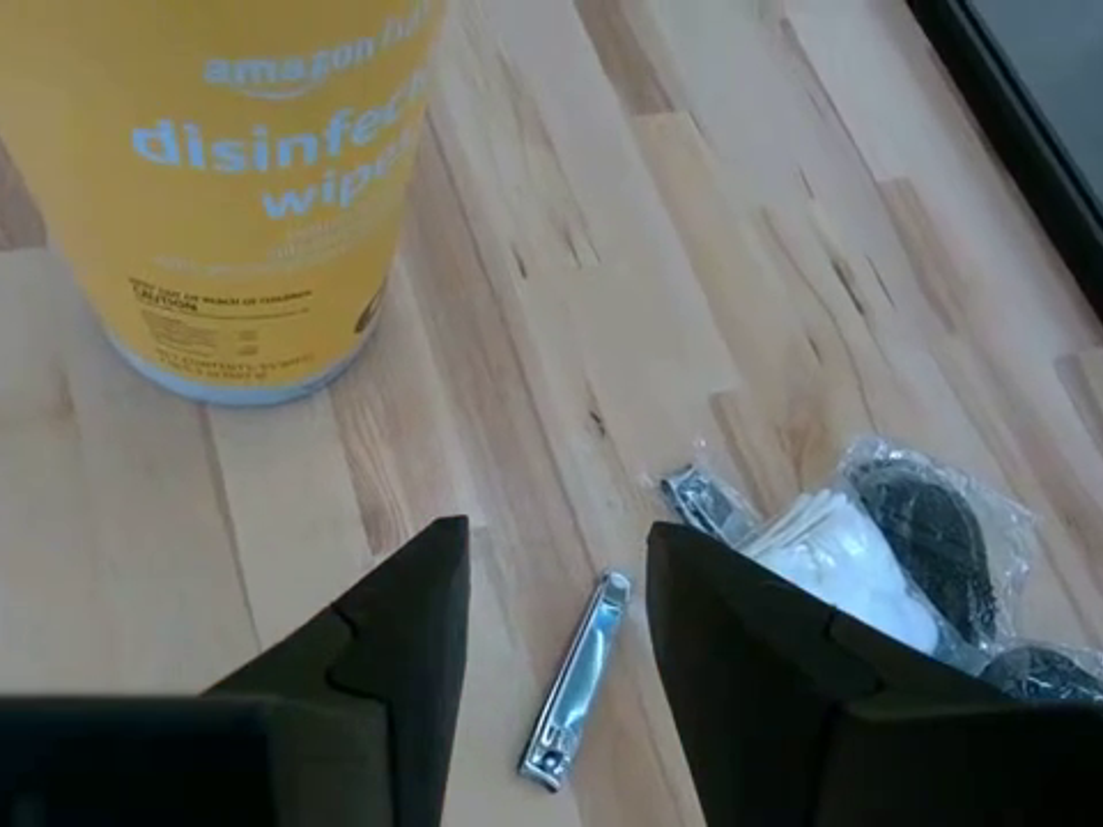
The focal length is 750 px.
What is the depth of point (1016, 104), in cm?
42.1
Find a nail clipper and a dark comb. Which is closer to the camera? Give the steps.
Nail clipper: at (573, 681), depth ≈ 26.0 cm
Dark comb: at (936, 538), depth ≈ 31.1 cm
Depths: 26.0 < 31.1
Closer to the camera: nail clipper
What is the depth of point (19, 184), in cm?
28.6
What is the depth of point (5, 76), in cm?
13.9
